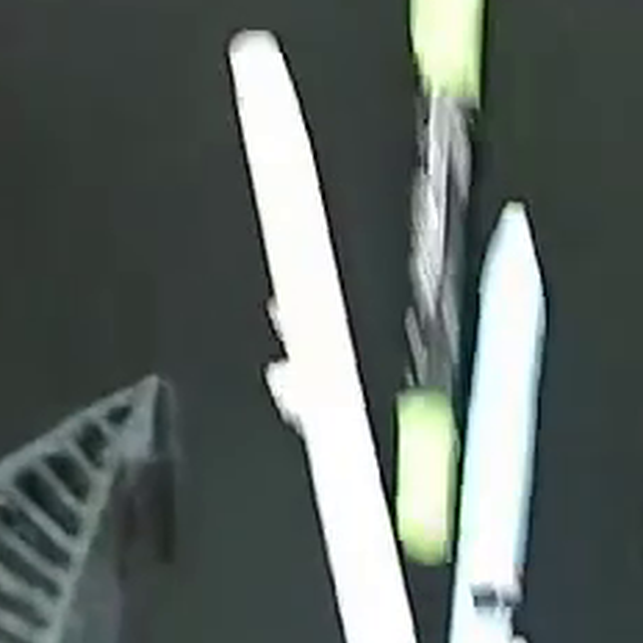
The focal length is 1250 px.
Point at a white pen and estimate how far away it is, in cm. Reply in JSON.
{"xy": [320, 428], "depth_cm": 24.2}
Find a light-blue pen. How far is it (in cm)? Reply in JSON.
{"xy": [505, 370], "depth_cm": 24.4}
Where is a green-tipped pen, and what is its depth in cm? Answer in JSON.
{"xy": [444, 23], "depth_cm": 26.5}
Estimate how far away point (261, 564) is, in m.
0.236
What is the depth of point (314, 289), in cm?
25.1
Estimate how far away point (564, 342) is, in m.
0.253
